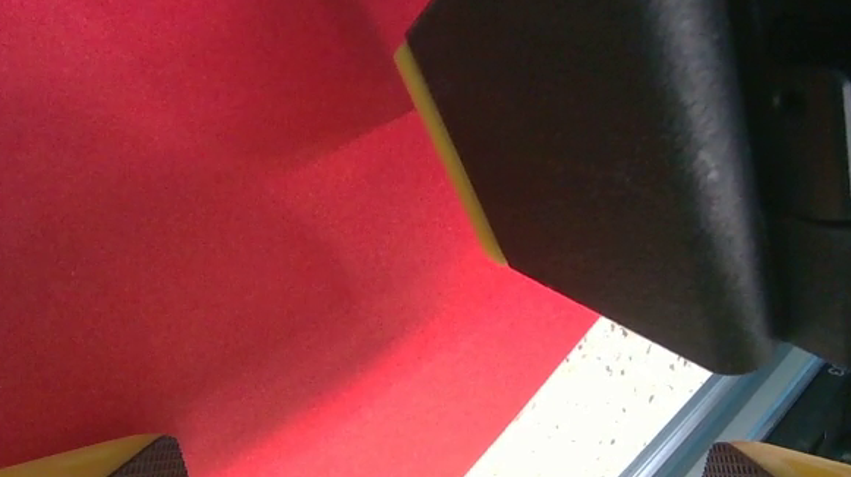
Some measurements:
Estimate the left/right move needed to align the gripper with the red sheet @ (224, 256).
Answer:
left 0.039 meters
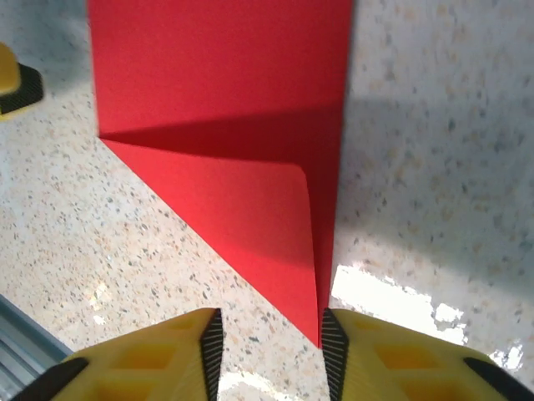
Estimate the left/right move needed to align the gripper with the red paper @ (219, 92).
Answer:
left 0.023 meters
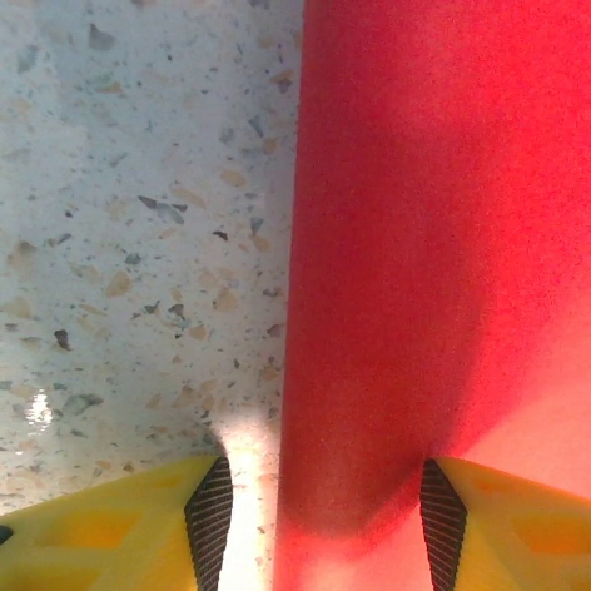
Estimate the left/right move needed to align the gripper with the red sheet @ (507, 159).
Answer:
right 0.030 meters
